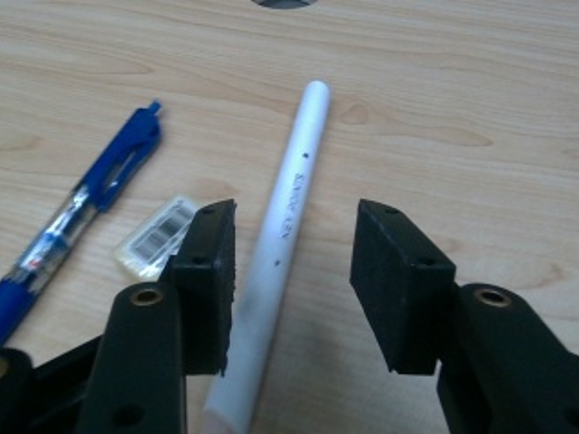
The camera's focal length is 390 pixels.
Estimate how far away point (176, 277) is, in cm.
7.2
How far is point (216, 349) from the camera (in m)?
0.076
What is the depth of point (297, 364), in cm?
11.6
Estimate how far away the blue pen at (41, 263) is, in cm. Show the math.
Physical span ~ 1.3 cm
Endpoints: (24, 249), (55, 274)
Apparent span = sqrt((55 - 24)**2 + (274 - 249)**2) = 40 px
Depth = focal length * physical span / apparent span = 390 * 1.3 / 40 = 12.7 cm
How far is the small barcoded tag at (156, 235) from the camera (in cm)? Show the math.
Physical span ~ 3.1 cm
Endpoints: (130, 272), (186, 197)
Apparent span = sqrt((186 - 130)**2 + (272 - 197)**2) = 94 px
Depth = focal length * physical span / apparent span = 390 * 3.1 / 94 = 12.9 cm
